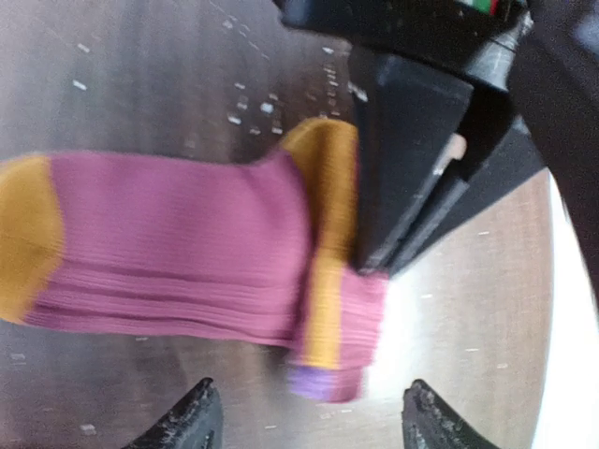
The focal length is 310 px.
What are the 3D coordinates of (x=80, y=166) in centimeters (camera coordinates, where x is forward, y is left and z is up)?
(10.5, 9.4, 2.8)

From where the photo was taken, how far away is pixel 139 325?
11.1 centimetres

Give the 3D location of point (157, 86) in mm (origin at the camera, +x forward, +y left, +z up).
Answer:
(118, 66, 65)

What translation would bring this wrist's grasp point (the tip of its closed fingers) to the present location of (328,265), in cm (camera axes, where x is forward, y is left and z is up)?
(1.9, -0.6, 4.2)

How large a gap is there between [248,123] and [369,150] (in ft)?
0.236

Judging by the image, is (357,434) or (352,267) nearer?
(352,267)

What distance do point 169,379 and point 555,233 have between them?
9.67 inches

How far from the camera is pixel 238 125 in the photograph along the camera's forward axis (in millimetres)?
126

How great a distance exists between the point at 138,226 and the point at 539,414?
0.949 ft

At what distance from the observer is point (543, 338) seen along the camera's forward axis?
16.9cm

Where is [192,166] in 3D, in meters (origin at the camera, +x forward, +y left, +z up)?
(0.118, 0.046, 0.027)

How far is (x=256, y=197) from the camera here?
4.71 inches

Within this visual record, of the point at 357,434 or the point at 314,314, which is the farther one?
the point at 357,434

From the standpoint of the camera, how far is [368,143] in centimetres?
7.3

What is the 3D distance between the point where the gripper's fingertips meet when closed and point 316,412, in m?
0.048

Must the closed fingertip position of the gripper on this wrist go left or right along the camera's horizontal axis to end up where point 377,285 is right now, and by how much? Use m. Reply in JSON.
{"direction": "right", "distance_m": 0.025}

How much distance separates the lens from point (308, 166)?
12.4 centimetres

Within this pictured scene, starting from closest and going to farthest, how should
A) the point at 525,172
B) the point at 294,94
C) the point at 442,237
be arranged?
the point at 525,172
the point at 442,237
the point at 294,94

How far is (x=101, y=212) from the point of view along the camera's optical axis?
10.5 cm

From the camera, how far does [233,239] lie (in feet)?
0.383

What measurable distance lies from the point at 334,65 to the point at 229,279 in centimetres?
10.9

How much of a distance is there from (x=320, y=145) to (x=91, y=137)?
10.0 cm

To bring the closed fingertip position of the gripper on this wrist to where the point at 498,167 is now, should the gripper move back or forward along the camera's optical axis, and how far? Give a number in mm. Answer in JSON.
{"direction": "back", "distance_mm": 26}

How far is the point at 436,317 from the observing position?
146 mm

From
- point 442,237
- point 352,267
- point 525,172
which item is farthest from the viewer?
point 352,267

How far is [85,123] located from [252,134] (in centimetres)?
7.7
